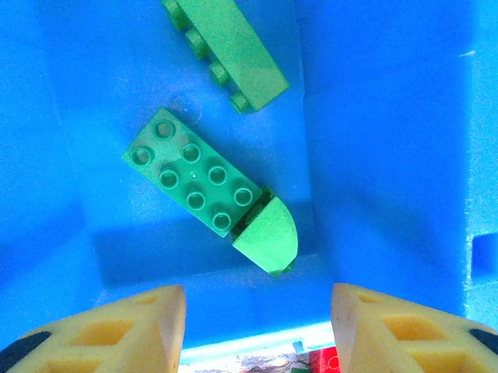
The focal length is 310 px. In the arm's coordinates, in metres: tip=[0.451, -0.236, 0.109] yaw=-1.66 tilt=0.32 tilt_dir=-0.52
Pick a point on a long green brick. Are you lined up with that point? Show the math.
Long green brick: at (166, 151)
Going straight down, the gripper lands at: (241, 243)
Error right in the image ~ -0.034 m
Error up in the image ~ 0.043 m
Image right, in the arm's axes = (cos(yaw), sin(yaw)) = (cos(-1.66), sin(-1.66)) = (-0.089, -0.996)
Image up, in the arm's axes = (-sin(yaw), cos(yaw)) = (0.996, -0.089)
Move = error right * image right + error up * image up = -0.034 * (-0.089, -0.996) + 0.043 * (0.996, -0.089) = (0.046, 0.030) m
Target = tip + move = (0.451, -0.236) + (0.046, 0.030) = (0.497, -0.206) m
Length of the move = sqrt(0.046**2 + 0.030**2) = 0.055 m
Lined up (within 0.02 m)? 0.055 >= 0.02, so no
